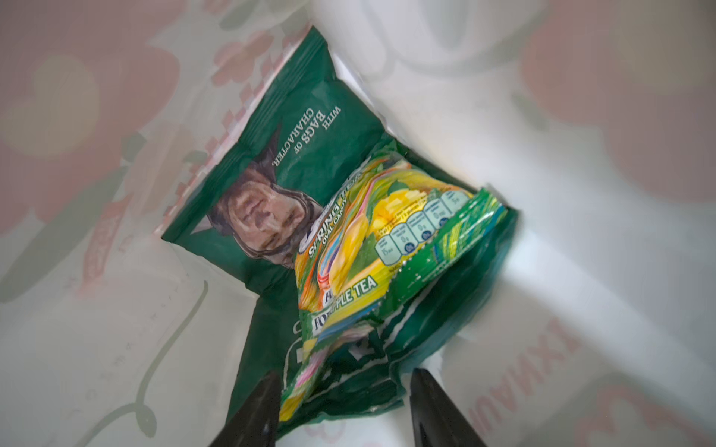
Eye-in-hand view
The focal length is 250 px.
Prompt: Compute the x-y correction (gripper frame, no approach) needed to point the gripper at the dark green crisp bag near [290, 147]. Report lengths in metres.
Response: The gripper should go 0.041 metres left and 0.059 metres up.

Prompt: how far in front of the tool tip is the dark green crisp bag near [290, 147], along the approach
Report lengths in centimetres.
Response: 14.6 centimetres more.

